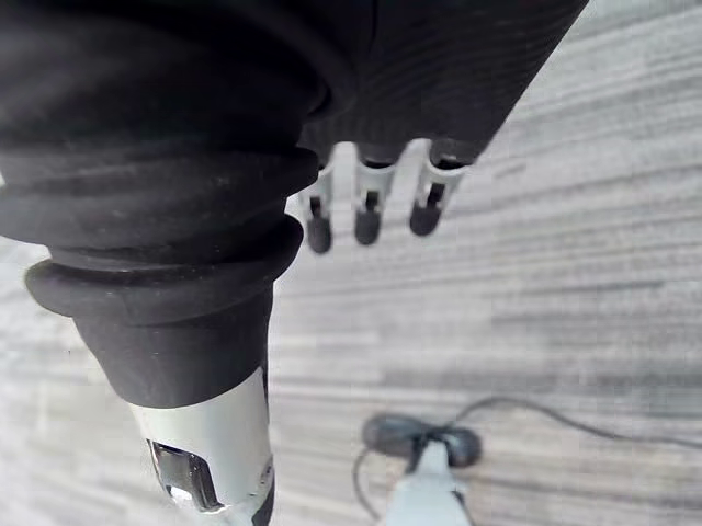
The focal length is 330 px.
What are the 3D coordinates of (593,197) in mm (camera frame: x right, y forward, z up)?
(357, 468, 111)

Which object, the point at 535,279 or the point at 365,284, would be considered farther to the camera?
the point at 365,284

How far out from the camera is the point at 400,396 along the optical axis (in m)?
0.58

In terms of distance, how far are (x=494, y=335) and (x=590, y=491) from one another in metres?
0.24

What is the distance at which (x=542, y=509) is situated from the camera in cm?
48.1

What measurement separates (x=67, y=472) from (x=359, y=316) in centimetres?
137.6

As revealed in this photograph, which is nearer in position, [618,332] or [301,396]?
[618,332]

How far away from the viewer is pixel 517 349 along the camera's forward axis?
50.7cm

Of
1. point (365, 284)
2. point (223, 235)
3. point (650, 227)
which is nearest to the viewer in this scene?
point (223, 235)

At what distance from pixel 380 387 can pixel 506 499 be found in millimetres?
248

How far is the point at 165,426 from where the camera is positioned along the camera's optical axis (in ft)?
0.31

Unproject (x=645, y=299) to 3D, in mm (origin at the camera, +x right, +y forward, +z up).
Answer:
(405, 439, -32)

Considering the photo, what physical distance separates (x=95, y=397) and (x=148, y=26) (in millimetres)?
1414

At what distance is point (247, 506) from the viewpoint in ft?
0.60

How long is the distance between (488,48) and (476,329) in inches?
19.92

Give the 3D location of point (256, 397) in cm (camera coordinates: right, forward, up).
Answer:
(-3.6, 13.8, -5.1)

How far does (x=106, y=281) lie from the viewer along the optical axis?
2.46 inches

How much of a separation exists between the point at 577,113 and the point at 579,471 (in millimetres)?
515

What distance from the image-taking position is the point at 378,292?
2.000 feet

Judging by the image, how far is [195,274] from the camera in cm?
6.4

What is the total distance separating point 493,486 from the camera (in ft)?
1.67

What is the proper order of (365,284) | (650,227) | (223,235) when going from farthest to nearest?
(365,284), (650,227), (223,235)

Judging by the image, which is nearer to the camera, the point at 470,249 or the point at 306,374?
the point at 470,249
